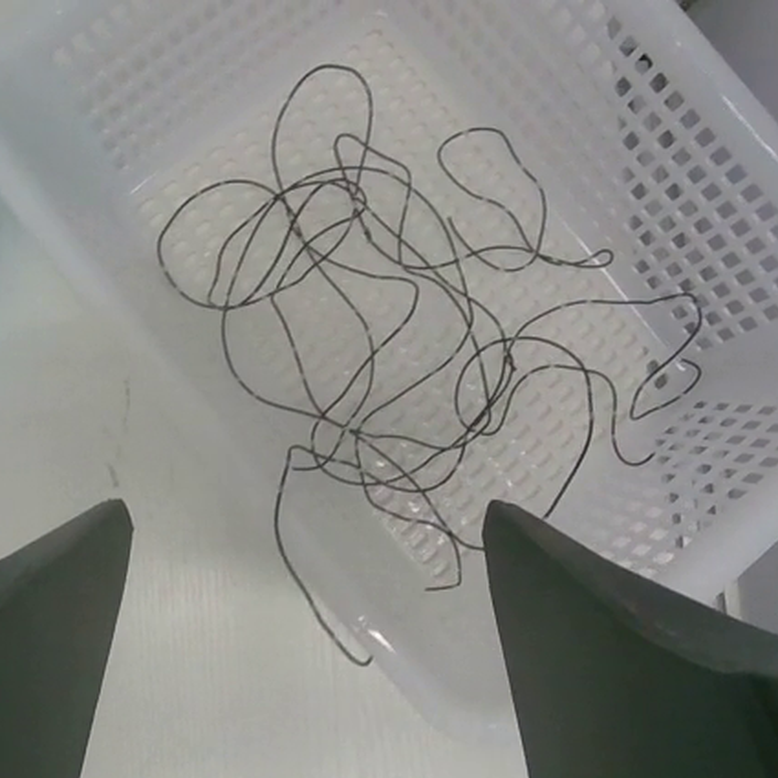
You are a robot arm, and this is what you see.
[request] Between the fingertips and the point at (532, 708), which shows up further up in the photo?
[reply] the fingertips
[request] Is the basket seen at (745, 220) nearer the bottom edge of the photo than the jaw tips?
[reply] no
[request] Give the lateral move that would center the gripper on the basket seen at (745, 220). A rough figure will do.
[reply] right: 8 inches
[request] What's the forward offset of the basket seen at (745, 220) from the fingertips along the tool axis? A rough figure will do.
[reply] 8 inches
